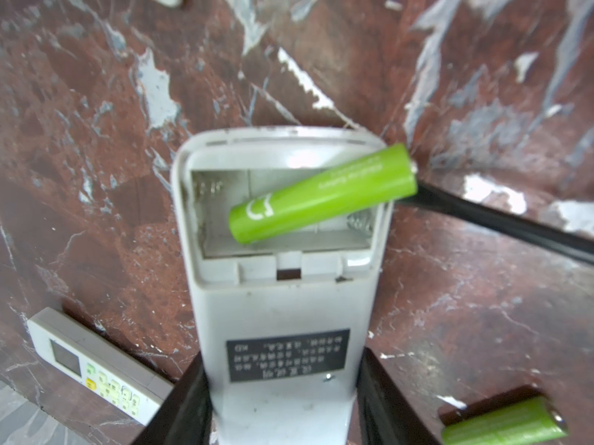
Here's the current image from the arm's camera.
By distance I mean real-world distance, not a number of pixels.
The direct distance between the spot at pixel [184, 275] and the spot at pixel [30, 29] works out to 10.2 cm.
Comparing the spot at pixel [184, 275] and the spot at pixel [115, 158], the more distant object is the spot at pixel [184, 275].
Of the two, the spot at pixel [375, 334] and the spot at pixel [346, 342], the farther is the spot at pixel [375, 334].
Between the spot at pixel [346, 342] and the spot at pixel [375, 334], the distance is 2.9 cm.
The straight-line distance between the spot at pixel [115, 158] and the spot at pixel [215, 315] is 7.7 cm.
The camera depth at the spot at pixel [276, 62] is 6.7 cm.
